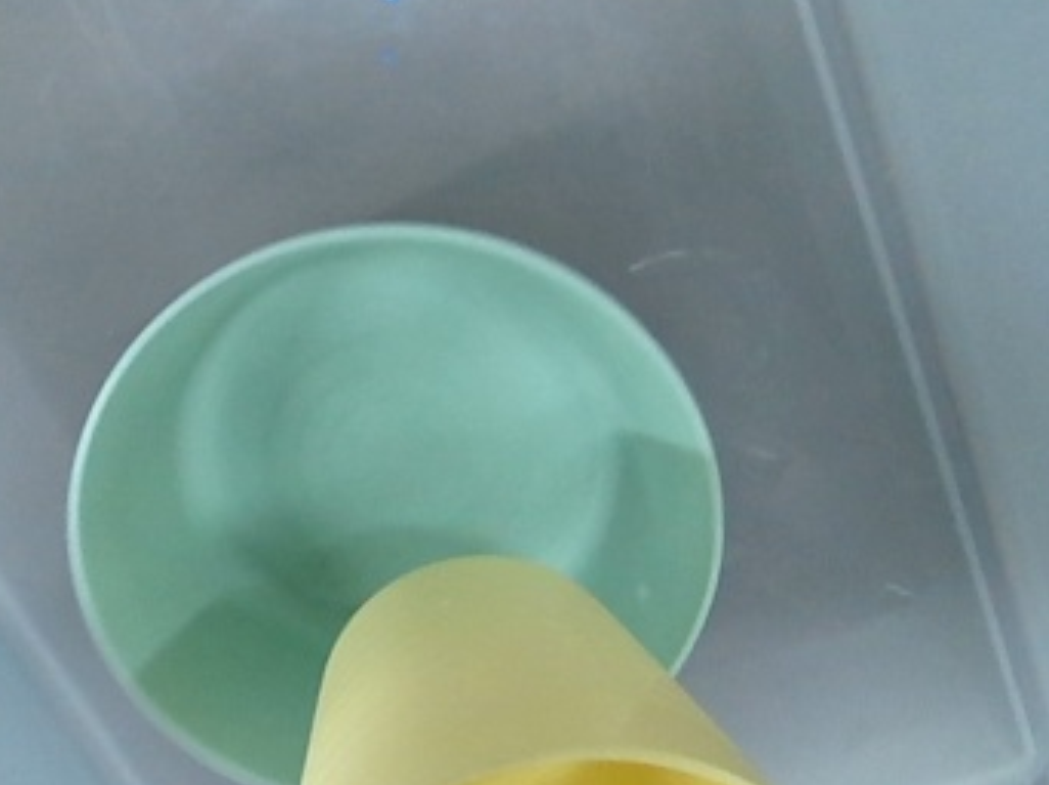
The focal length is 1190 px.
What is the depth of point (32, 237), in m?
0.246
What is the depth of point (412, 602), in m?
0.215
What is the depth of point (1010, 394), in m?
0.251
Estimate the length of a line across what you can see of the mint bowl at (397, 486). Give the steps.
Actual span ≈ 12.8 cm
Opposite edges: (78, 590), (689, 386)
Apparent span = √((689 - 78)² + (590 - 386)²) = 644 px
